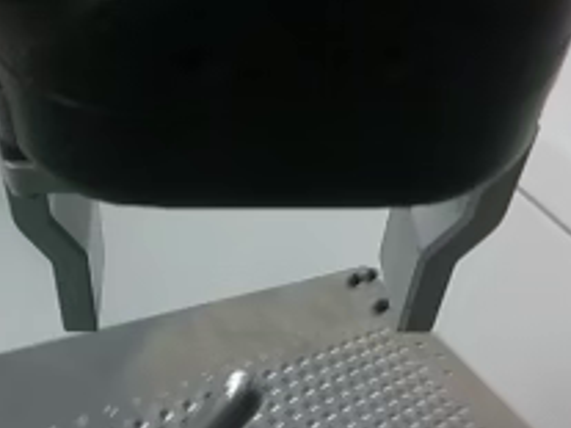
Seen from the camera, which is farther off, the point at x=186, y=288 or the point at x=362, y=225? Tell me briefly.
The point at x=186, y=288 is farther.

Estimate how far the point at x=357, y=258 lies from the point at x=304, y=238 in the physical scene. Tell me briefly.
I'd say 0.09 m.

For this image, determine the depth of the point at x=304, y=238. Tell me briefly.
That's 1.28 m.

What is the Euclidean distance between the point at x=359, y=247 and the point at x=186, y=288? Tell me briefly.
The distance is about 0.34 m.

